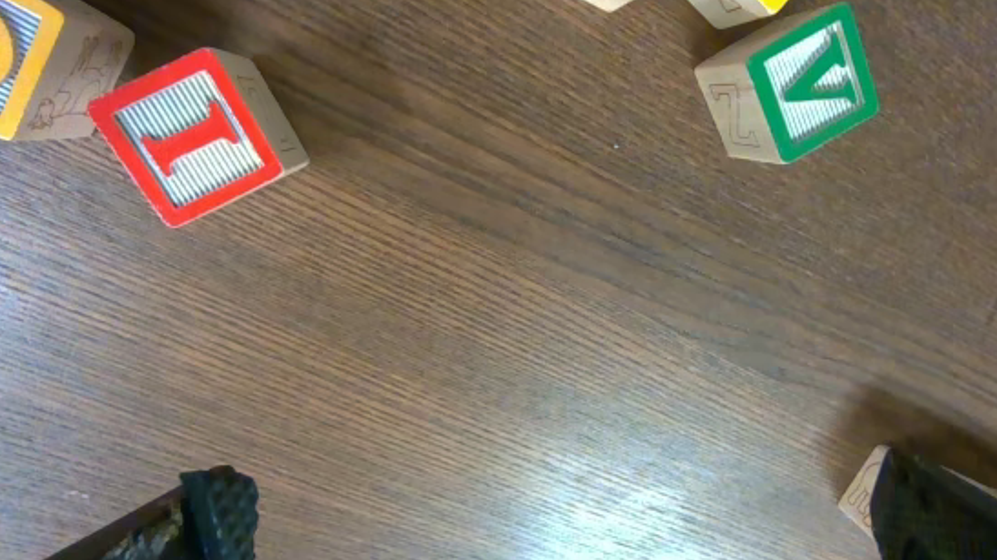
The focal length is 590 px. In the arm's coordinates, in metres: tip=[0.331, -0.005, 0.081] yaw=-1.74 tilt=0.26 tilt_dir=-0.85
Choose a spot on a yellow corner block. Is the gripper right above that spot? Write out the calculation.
Yellow corner block: at (0, 128)
Where the gripper would land: (492, 321)
Gap right in the picture ≈ -0.104 m
Gap up in the picture ≈ 0.056 m
Picture right, in the arm's axes = (cos(yaw), sin(yaw)) = (cos(-1.74), sin(-1.74)) = (-0.168, -0.986)
Picture up, in the arm's axes = (-sin(yaw), cos(yaw)) = (0.986, -0.168)
Move = gap right * picture right + gap up * picture up = -0.104 * (-0.168, -0.986) + 0.056 * (0.986, -0.168) = (0.073, 0.093) m
New position = tip + move = (0.331, -0.005) + (0.073, 0.093) = (0.404, 0.088) m
Distance to move = sqrt(0.073^2 + 0.093^2) = 0.118 m
Lined up (within 0.02 m)? 0.118 >= 0.02, so no
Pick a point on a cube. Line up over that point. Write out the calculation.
Cube: at (790, 93)
Where the gripper would land: (492, 321)
Gap right in the picture ≈ 0.073 m
Gap up in the picture ≈ 0.067 m
Picture right, in the arm's axes = (cos(yaw), sin(yaw)) = (cos(-1.74), sin(-1.74)) = (-0.168, -0.986)
Picture up, in the arm's axes = (-sin(yaw), cos(yaw)) = (0.986, -0.168)
Move = gap right * picture right + gap up * picture up = 0.073 * (-0.168, -0.986) + 0.067 * (0.986, -0.168) = (0.054, -0.083) m
New position = tip + move = (0.331, -0.005) + (0.054, -0.083) = (0.385, -0.088) m
Distance to move = sqrt(0.054^2 + (-0.083)^2) = 0.099 m
Lined up already (within 0.02 m)? 0.099 >= 0.02, so no
